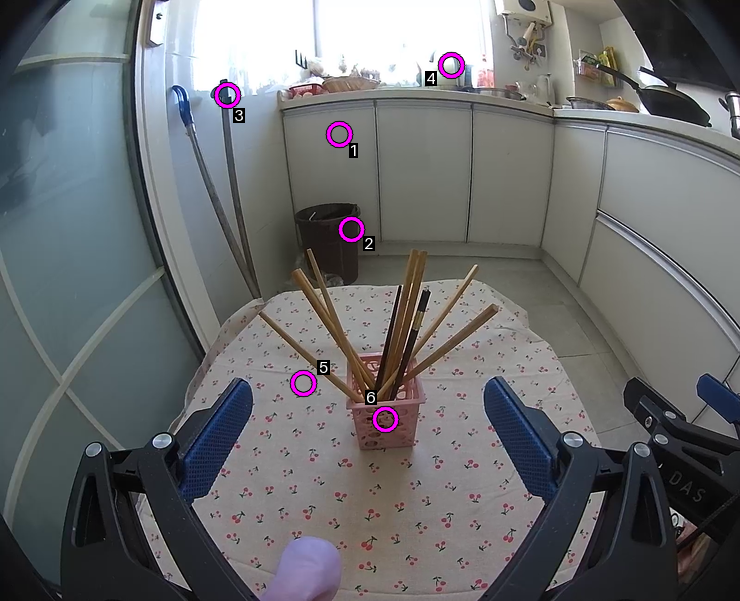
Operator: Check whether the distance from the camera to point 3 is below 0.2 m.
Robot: no
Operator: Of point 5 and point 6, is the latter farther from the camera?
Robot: no
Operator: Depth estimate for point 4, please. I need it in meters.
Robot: 1.100
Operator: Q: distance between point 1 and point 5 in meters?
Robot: 1.038
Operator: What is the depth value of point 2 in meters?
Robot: 1.046
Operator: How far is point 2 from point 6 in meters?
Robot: 0.867
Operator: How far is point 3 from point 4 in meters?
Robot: 1.283
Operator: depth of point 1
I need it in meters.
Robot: 1.043
